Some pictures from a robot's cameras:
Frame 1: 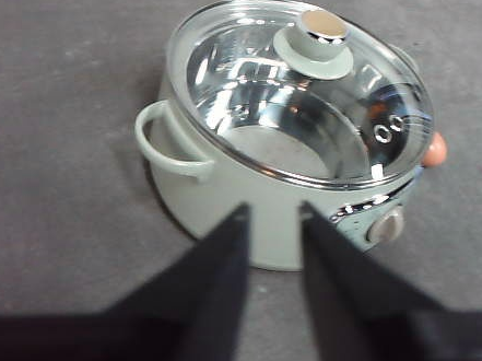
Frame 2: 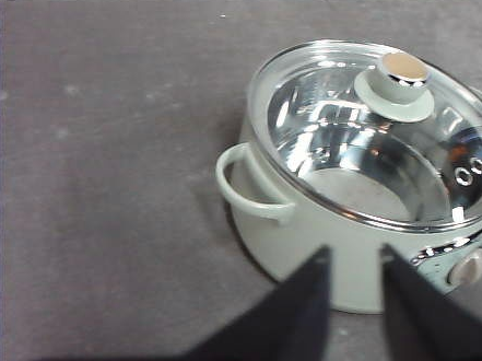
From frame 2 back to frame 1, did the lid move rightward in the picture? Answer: No.
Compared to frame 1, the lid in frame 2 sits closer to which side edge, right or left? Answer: Right.
